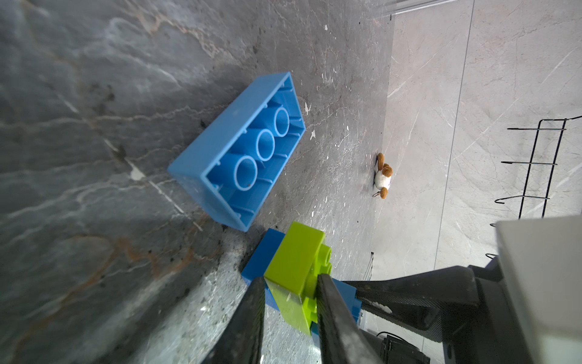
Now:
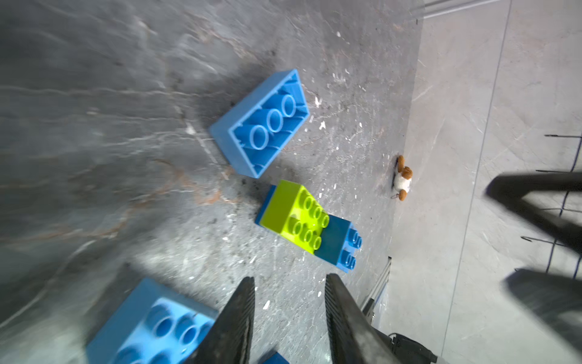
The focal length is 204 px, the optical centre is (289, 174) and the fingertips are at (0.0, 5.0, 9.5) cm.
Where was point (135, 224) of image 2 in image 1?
[38, 356]
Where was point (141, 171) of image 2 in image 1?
[42, 264]
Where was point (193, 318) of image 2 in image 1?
out of view
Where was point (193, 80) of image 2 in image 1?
[135, 94]
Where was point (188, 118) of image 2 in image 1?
[131, 156]
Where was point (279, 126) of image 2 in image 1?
[271, 151]
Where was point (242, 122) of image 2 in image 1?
[221, 157]
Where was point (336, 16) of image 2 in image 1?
[323, 6]
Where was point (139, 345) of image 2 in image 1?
out of view
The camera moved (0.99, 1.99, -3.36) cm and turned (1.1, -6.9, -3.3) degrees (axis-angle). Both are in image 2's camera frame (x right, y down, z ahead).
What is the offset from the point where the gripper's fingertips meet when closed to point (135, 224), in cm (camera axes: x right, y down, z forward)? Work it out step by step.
Same point in image 1: (38, 356)
Lens distortion: small
Without the rotation = (38, 356) rotated by (-1.1, 6.9, 3.3) degrees = (80, 327)
Shift in y = 327 − 224 = 103 px
Pixels from centre = 327 − 174 = 153 px
Depth = (focal length × move down − pixels from centre × move ahead) ÷ shift = (204 × 1.99 − 153 × (-3.36)) ÷ 103 = (405.96 − (-514.08)) ÷ 103 = 920.04 ÷ 103 = 8.9 cm
Right of the camera = (x − centre x) × depth ÷ focal length = (135 − 289) × 8.9 ÷ 204 = -6.7 cm
Down from the camera = (y − centre y) × depth ÷ focal length = (224 − 174) × 8.9 ÷ 204 = 2.2 cm
Offset = (right, down, depth) − fingertips = (-6.7, 2.2, 8.9) − (0.0, 5.0, 9.5) = (-6.7, -2.8, -0.6) cm
Between the fingers? no
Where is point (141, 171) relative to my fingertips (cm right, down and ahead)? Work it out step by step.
Same point in image 1: (42, 264)
Lens distortion: small
Without the rotation = (42, 264) rotated by (-1.1, 6.9, 3.3) degrees = (90, 245)
Shift in y = 245 − 171 = 74 px
Pixels from centre = 245 − 174 = 71 px
Depth = (focal length × move down − pixels from centre × move ahead) ÷ shift = (204 × 1.99 − 71 × (-3.36)) ÷ 74 = (405.96 − (-238.56)) ÷ 74 = 644.52 ÷ 74 = 8.7 cm
Right of the camera = (x − centre x) × depth ÷ focal length = (141 − 289) × 8.7 ÷ 204 = -6.3 cm
Down from the camera = (y − centre y) × depth ÷ focal length = (171 − 174) × 8.7 ÷ 204 = -0.1 cm
Offset = (right, down, depth) − fingertips = (-6.3, -0.1, 8.7) − (0.0, 5.0, 9.5) = (-6.3, -5.1, -0.8) cm
Between the fingers? no
